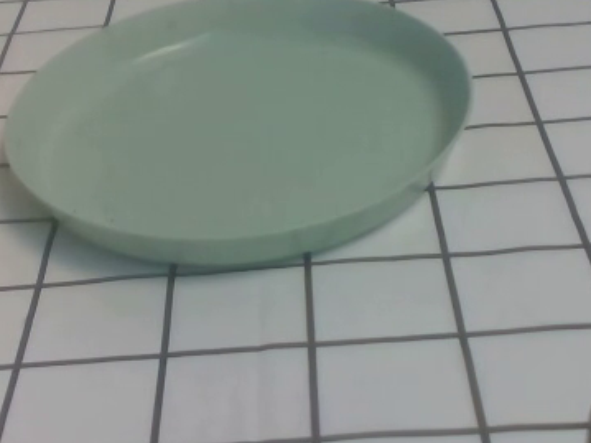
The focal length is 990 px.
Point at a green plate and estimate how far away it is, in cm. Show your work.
Location: (237, 121)
Opposite edges: (8, 160), (472, 99)
Size in the image = sqrt((472 - 8)**2 + (160 - 99)**2) = 468 px
True size ~ 18.4 cm
Distance = focal length * true size / size in the image = 990 * 18.4 / 468 = 38.9 cm
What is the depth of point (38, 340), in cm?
32.7
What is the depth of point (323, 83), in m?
0.436
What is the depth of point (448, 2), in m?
0.513
